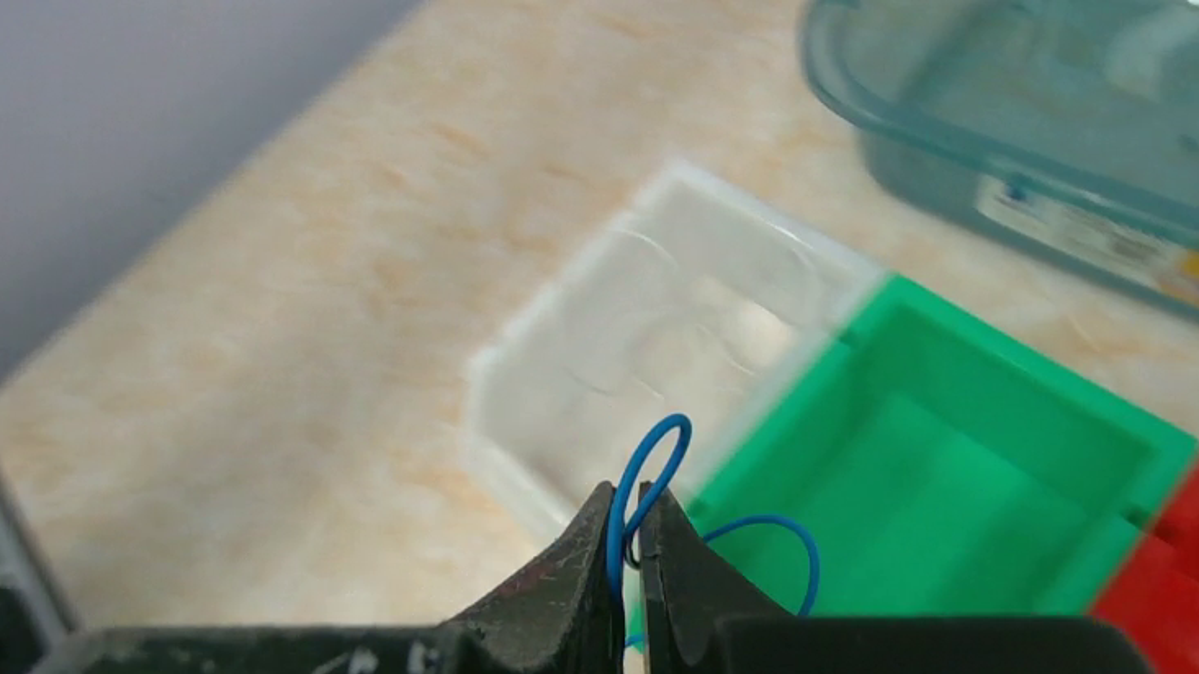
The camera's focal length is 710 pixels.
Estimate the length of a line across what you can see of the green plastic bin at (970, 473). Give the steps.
True size ≈ 11.8 cm
Edges: (802, 380), (1097, 592)
Size in pixels = √((1097 − 802)² + (592 − 380)²) = 363 px
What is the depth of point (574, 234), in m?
0.44
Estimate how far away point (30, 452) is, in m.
0.47
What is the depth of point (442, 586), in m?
0.36
